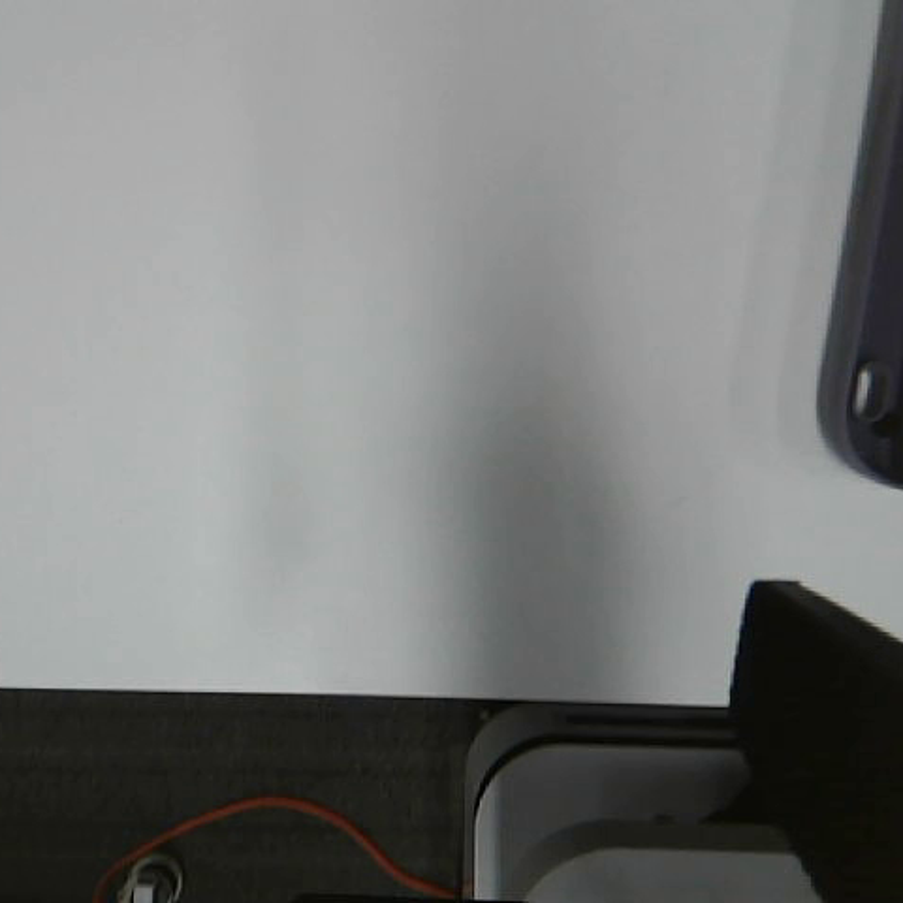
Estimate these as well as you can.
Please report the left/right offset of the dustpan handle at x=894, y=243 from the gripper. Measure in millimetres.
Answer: 194 mm right
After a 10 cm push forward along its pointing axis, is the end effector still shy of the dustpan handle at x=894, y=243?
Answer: yes
